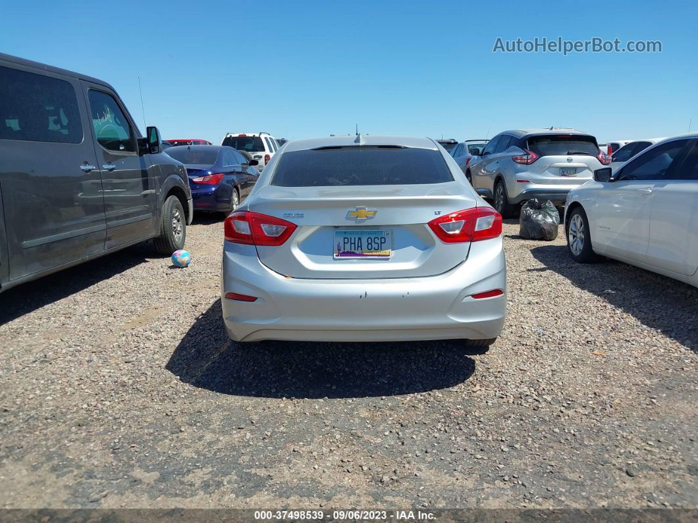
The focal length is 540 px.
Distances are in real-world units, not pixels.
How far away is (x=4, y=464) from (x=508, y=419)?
2.65 metres

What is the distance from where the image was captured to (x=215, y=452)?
109 inches

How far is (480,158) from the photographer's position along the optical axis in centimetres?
1246

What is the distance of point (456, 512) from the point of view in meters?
2.31

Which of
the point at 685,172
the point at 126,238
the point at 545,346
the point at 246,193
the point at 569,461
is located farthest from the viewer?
the point at 246,193

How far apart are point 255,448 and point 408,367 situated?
1.35 m

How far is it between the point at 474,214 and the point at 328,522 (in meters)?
1.91

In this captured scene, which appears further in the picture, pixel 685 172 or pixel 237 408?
pixel 685 172

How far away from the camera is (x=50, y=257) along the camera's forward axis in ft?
15.1

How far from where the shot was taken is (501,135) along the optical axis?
11.6 m

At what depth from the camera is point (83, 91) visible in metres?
5.50

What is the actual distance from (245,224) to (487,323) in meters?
1.61

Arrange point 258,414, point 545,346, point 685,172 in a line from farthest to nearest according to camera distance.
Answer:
point 685,172 > point 545,346 > point 258,414

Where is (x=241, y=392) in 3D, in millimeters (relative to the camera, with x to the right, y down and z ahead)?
(-689, 838, 3443)

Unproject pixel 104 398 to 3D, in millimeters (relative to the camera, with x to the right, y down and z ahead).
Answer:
(-1517, 853, 3338)

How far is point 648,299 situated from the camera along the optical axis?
527 centimetres

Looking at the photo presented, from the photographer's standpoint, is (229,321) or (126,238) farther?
(126,238)

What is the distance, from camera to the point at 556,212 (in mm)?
8820

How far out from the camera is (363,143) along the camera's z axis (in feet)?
13.8

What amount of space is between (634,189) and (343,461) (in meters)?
4.69

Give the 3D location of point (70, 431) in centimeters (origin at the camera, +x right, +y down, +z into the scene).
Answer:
(-153, 94, 297)

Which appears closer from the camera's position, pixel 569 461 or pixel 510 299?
pixel 569 461

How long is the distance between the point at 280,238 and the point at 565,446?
76.2 inches
